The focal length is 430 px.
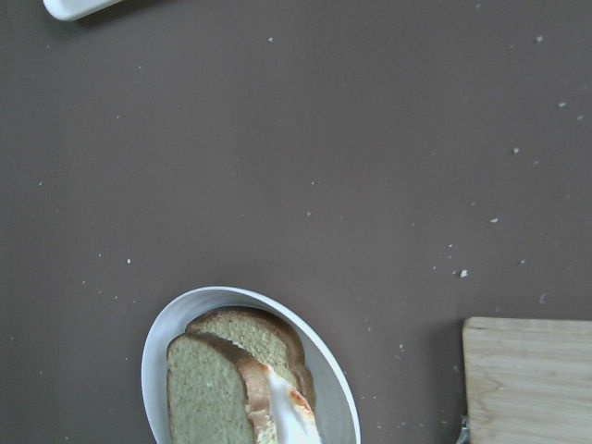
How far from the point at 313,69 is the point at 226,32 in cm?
7.8

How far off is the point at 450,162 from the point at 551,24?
0.086 m

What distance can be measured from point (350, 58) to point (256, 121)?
0.265 feet

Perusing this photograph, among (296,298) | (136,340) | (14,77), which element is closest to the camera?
(296,298)

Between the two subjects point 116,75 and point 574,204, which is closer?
point 574,204

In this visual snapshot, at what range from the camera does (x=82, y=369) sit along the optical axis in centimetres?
45.4

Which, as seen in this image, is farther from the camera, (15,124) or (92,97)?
(15,124)

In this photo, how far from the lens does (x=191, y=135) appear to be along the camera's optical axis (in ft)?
1.122

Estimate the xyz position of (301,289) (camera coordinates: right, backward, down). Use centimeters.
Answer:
(0.3, -31.5, 5.0)

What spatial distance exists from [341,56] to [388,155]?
0.071 metres

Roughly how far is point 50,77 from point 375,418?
41.9 centimetres

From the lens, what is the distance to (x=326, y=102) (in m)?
0.285

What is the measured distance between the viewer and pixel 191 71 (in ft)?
1.095

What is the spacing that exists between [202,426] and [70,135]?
293 millimetres

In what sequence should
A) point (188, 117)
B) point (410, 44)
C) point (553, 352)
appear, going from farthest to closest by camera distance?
1. point (188, 117)
2. point (410, 44)
3. point (553, 352)

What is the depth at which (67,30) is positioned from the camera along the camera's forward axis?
39.2 cm

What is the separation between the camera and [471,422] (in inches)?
9.92

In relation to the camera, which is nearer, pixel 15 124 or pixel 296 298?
pixel 296 298

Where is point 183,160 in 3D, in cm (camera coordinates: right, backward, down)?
(-9.3, -35.0, -4.9)

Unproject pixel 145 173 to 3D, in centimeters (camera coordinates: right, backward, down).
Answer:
(-13.2, -37.2, -4.1)

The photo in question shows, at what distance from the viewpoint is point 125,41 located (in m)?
0.362

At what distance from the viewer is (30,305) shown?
48.4 cm

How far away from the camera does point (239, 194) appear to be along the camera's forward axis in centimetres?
32.9
